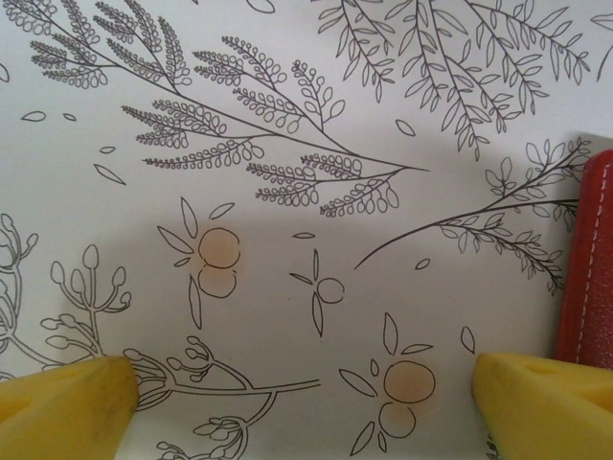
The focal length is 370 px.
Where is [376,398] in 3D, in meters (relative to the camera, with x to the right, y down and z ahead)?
(0.017, 0.042, 0.093)

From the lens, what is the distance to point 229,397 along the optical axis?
0.094 meters

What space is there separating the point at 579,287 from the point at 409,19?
7.7cm

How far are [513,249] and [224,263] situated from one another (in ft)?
0.237

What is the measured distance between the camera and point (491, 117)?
0.092 metres

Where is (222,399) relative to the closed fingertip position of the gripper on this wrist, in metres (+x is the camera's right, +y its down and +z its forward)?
(-0.024, 0.008, 0.000)

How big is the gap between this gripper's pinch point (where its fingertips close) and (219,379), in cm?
2.5

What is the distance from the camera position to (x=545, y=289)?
0.303 ft

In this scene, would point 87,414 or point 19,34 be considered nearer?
point 87,414

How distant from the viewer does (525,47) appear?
0.091 m

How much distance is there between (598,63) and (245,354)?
0.372 ft

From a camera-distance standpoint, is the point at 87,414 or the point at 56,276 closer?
the point at 87,414

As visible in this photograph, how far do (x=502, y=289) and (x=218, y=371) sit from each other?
0.242 feet

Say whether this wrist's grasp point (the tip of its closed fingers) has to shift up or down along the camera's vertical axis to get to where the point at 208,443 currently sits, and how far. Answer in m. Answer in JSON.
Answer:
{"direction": "down", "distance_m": 0.020}

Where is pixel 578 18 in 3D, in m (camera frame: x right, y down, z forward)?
(0.066, -0.052, 0.091)

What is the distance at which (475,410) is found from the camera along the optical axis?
3.66 inches

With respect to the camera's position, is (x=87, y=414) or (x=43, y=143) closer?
(x=87, y=414)

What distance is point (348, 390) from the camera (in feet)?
0.306

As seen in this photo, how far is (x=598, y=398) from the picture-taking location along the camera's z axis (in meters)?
0.067

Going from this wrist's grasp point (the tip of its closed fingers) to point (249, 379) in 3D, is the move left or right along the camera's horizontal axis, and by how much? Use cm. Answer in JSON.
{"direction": "left", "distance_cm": 1.7}

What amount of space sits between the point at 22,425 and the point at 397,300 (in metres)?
0.076

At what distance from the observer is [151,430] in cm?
9.4

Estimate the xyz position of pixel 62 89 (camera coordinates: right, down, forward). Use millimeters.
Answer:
(-62, -36, 93)

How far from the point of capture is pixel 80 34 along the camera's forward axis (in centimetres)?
9.3

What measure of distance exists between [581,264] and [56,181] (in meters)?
0.130
